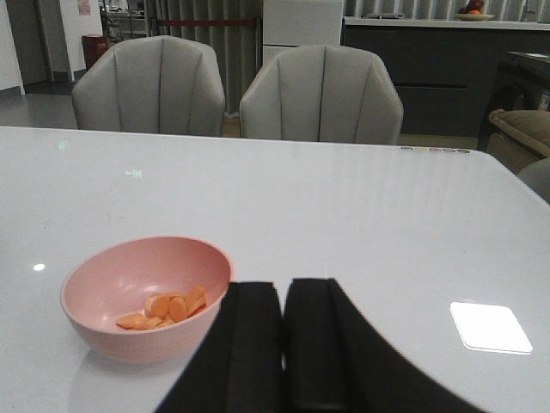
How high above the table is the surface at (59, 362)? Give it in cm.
0.0
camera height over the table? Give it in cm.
26.4
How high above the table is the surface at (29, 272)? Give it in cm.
0.0
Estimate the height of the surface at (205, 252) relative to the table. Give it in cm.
4.7
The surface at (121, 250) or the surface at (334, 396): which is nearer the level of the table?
surface at (121, 250)
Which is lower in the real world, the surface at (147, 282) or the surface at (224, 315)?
surface at (147, 282)
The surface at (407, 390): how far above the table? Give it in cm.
20.8
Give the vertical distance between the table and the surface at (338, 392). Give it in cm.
20.1
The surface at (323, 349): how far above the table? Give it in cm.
19.9
